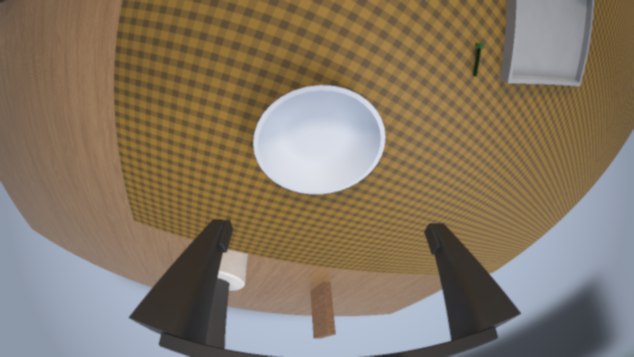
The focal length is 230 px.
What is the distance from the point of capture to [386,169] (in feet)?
0.65

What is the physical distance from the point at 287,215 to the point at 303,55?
0.519ft

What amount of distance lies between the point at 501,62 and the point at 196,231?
35.7 cm

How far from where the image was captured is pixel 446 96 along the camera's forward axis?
5.84 inches

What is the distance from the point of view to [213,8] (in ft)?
0.32

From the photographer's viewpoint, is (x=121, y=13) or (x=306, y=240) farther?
(x=306, y=240)

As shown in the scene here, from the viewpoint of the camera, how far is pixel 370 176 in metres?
0.20

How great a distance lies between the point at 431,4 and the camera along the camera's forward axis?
0.10 meters

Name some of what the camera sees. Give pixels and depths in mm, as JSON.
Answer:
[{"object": "bowl", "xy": [319, 140], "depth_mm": 167}, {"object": "bolt", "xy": [477, 58], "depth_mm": 120}]

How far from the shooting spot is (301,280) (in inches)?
105.69

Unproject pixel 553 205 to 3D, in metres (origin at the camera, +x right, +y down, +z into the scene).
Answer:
(0.521, 0.060, 0.306)

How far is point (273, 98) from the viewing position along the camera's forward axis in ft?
0.48

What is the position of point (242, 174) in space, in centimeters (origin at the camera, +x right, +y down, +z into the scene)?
(-6.4, -0.4, 18.9)

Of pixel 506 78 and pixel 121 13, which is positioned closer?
pixel 121 13

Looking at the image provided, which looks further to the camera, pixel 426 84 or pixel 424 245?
pixel 424 245

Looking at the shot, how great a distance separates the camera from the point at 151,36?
0.10m

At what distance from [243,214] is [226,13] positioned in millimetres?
186

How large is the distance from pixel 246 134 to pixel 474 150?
0.687 ft
